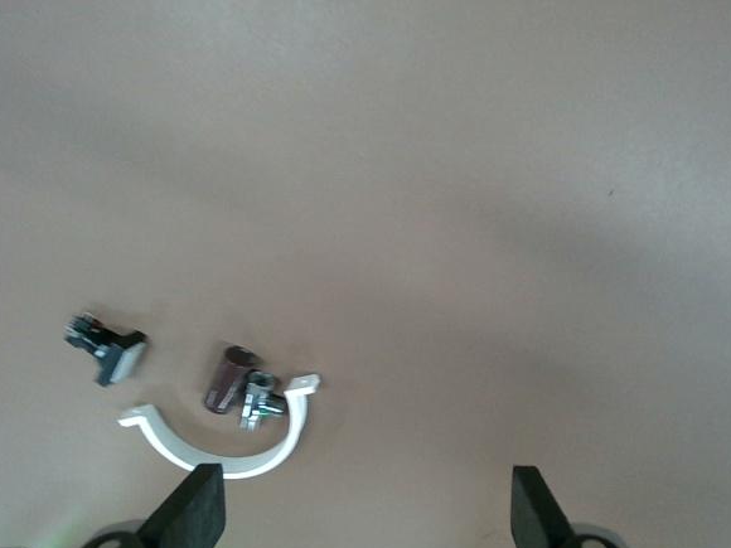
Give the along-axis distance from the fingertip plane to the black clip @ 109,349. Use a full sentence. Looking down the gripper's axis, the fingertips are behind the black clip @ 109,349 by 27.3cm.
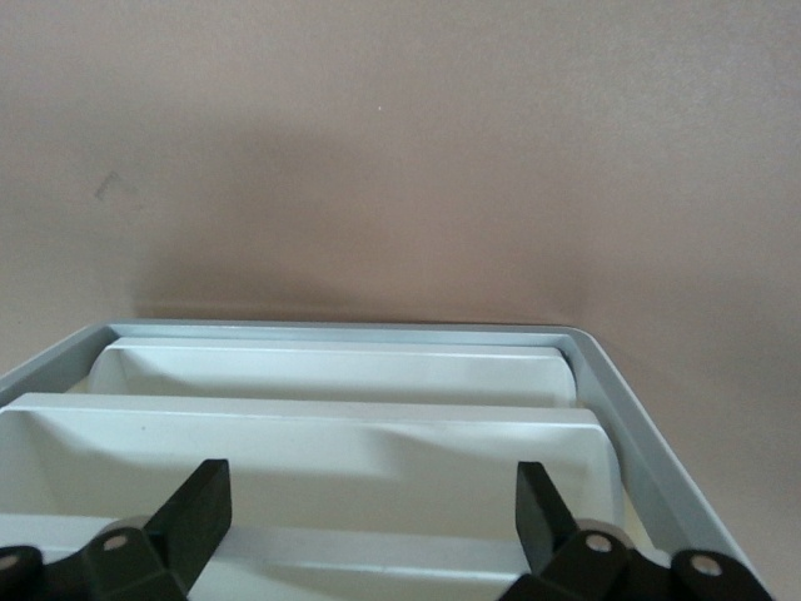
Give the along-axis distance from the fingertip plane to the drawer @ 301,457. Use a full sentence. Looking down the gripper's axis, the fingertips are behind the drawer @ 301,457 by 3.8cm.
